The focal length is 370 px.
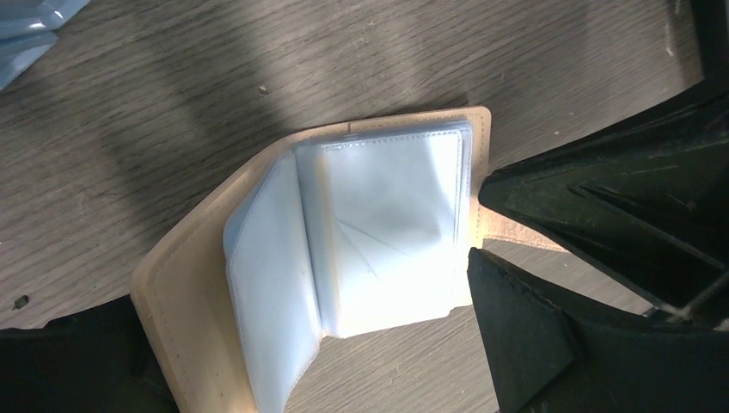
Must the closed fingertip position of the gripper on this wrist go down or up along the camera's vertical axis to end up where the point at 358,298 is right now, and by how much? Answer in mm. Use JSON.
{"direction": "down", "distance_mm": 21}

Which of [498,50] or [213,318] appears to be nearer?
[213,318]

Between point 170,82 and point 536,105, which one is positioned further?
point 536,105

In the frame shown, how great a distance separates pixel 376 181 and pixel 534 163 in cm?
6.0

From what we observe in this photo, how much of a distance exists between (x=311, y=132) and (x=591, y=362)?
0.110 m

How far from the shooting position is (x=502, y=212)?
0.153 metres

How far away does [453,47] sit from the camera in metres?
0.147

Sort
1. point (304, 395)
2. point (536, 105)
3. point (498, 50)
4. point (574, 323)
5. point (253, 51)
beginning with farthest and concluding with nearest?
1. point (304, 395)
2. point (536, 105)
3. point (498, 50)
4. point (253, 51)
5. point (574, 323)

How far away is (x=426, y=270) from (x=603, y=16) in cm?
14.2

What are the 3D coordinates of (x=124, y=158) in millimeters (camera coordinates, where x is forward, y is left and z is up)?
(120, 78, 16)

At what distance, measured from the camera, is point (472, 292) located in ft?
0.458

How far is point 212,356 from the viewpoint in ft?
0.323

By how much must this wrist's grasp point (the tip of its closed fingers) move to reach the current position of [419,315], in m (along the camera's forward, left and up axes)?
(0.026, -0.029, -0.032)

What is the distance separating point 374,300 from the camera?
16.5cm

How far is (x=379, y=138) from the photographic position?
13.8 centimetres

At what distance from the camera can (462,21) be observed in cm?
14.4

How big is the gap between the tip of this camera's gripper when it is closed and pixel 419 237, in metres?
0.029

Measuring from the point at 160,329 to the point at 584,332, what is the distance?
87mm

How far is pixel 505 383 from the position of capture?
109mm

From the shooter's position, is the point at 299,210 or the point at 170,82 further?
the point at 299,210

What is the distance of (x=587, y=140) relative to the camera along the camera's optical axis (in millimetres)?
132

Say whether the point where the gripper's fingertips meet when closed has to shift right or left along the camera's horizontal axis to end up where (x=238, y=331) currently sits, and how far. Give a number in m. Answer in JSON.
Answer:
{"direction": "left", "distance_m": 0.032}

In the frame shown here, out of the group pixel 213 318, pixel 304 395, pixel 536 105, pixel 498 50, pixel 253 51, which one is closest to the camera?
pixel 213 318

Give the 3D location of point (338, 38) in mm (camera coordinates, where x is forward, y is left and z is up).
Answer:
(129, 9, 59)

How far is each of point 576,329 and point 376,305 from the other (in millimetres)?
103

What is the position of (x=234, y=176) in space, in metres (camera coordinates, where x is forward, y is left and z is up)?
(0.120, 0.042, 0.010)
